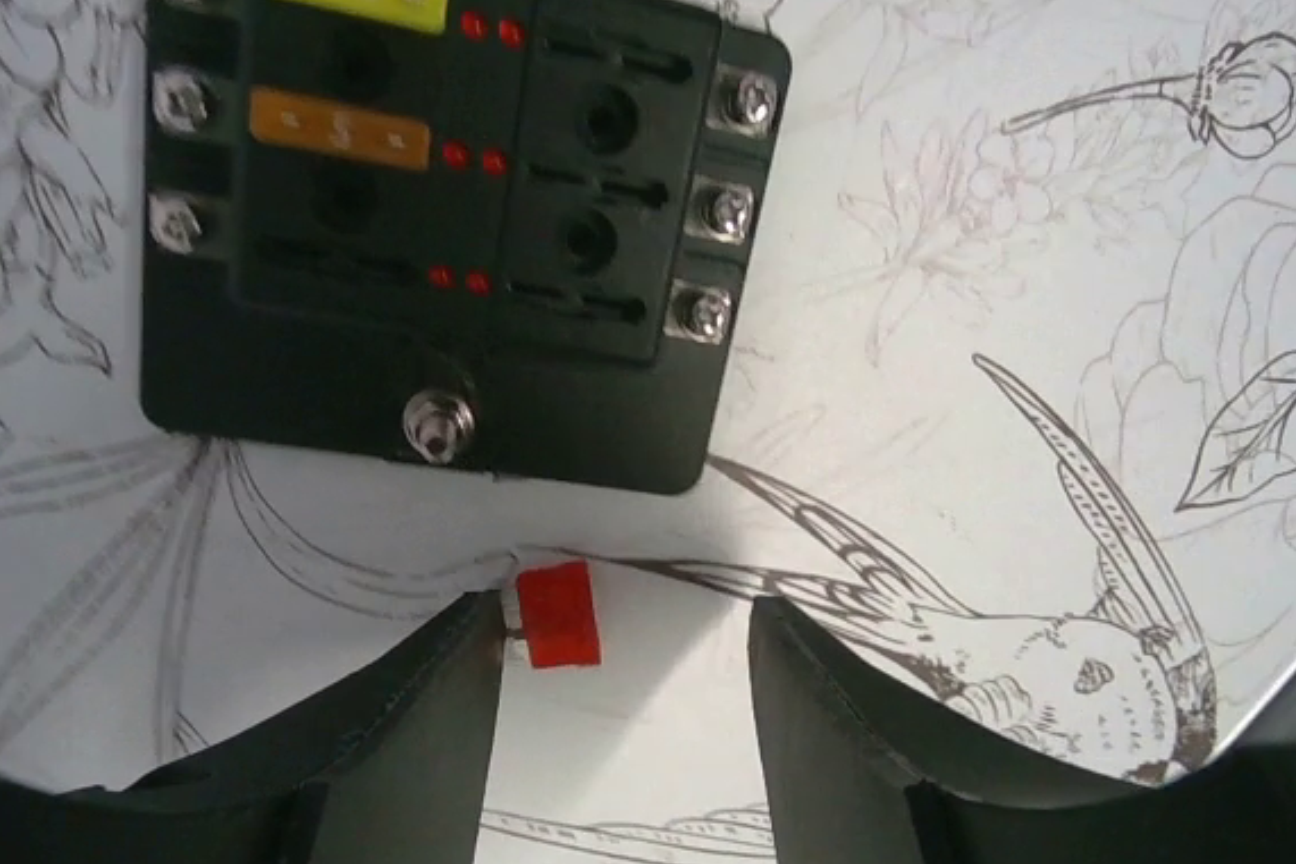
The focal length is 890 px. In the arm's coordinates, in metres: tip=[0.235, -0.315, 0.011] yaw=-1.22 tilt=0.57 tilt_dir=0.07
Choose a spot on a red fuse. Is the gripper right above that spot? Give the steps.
Red fuse: pixel (554, 597)
Going straight down, the gripper lands at: (590, 603)
Offset right in the image ≈ -0.006 m
Offset up in the image ≈ 0.001 m
Image right, in the arm's axes = (cos(yaw), sin(yaw)) = (cos(-1.22), sin(-1.22)) = (0.344, -0.939)
Image up, in the arm's axes = (-sin(yaw), cos(yaw)) = (0.939, 0.344)
Move = offset right * image right + offset up * image up = -0.006 * (0.344, -0.939) + 0.001 * (0.939, 0.344) = (-0.001, 0.006) m
Goal = tip + move = (0.235, -0.315) + (-0.001, 0.006) = (0.234, -0.309) m
Length of the move = sqrt((-0.001)^2 + 0.006^2) = 0.006 m
Lined up (within 0.02 m)? 0.006 < 0.02, so yes
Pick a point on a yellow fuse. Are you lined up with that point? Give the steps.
Yellow fuse: pixel (373, 1)
Going straight down, the gripper lands at: (590, 603)
Offset right in the image ≈ -0.026 m
Offset up in the image ≈ 0.086 m
Image right, in the arm's axes = (cos(yaw), sin(yaw)) = (cos(-1.22), sin(-1.22)) = (0.344, -0.939)
Image up, in the arm's axes = (-sin(yaw), cos(yaw)) = (0.939, 0.344)
Move = offset right * image right + offset up * image up = -0.026 * (0.344, -0.939) + 0.086 * (0.939, 0.344) = (0.072, 0.054) m
Goal = tip + move = (0.235, -0.315) + (0.072, 0.054) = (0.307, -0.261) m
Length of the move = sqrt(0.072^2 + 0.054^2) = 0.090 m
Lined up (within 0.02 m)? 0.090 >= 0.02, so no
